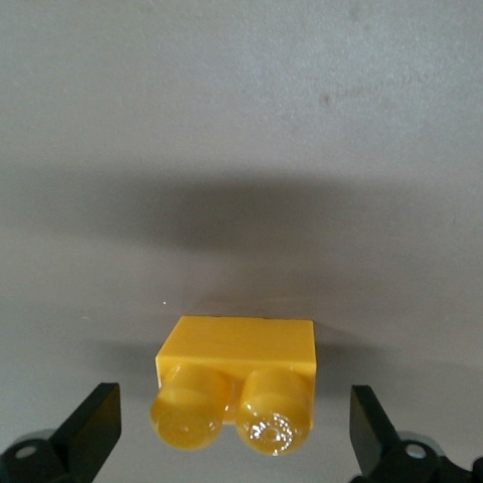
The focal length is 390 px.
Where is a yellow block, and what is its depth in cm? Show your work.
Position in the image: (242, 371)
Opposite edges: (158, 380), (314, 389)
Apparent span = √((314 - 158)² + (389 - 380)²) = 156 px
True span ≈ 6.1 cm
Depth = focal length · true span / apparent span = 390 · 6.1 / 156 = 15.2 cm
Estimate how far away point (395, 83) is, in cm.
14.8
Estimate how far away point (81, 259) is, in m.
0.177
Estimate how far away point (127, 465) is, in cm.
20.9
